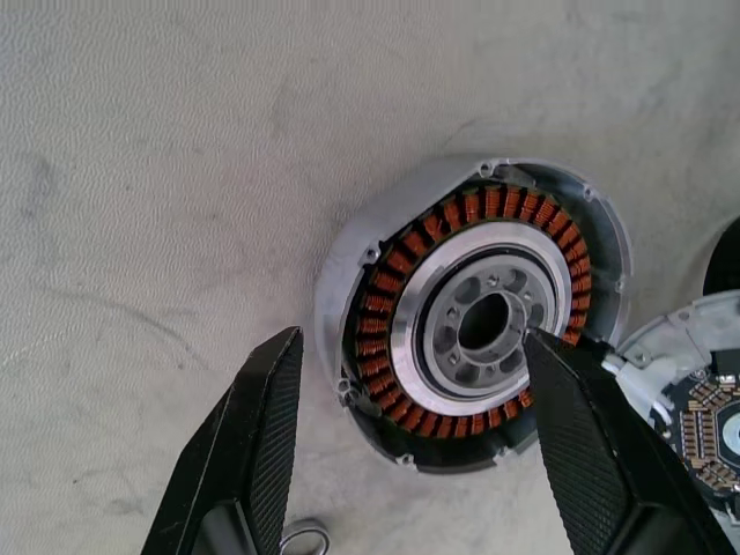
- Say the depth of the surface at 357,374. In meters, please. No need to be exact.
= 0.13
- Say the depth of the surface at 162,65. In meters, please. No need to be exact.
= 0.10
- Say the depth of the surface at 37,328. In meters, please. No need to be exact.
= 0.11
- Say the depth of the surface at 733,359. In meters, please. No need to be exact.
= 0.13
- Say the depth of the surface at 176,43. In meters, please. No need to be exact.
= 0.10
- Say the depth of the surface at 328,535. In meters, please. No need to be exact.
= 0.17
